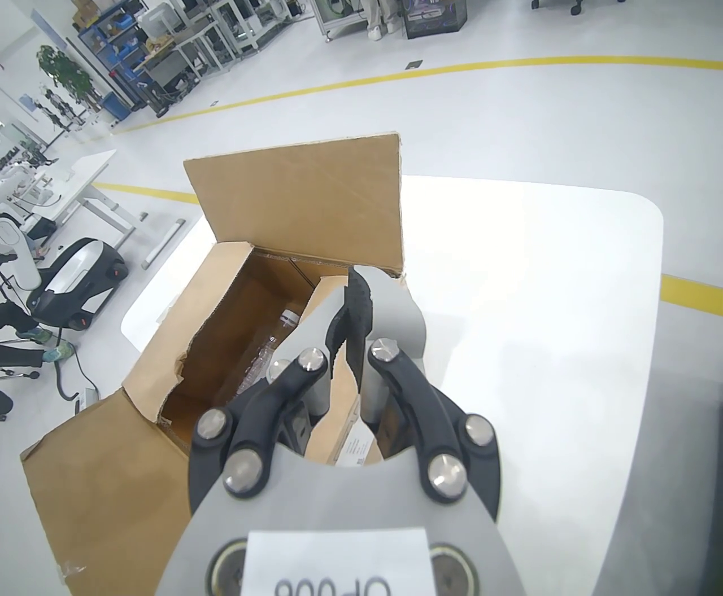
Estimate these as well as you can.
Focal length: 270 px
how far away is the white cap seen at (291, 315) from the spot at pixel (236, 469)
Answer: Close to 39.0cm.
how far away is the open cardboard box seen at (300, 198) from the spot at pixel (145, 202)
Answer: Close to 311.8cm.
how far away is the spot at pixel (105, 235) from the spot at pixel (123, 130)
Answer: Close to 337.6cm.
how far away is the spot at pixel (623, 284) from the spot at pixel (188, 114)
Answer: Close to 472.0cm.
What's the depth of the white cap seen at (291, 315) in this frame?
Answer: Looks like 43.9cm.
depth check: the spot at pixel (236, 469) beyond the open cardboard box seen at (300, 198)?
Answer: no
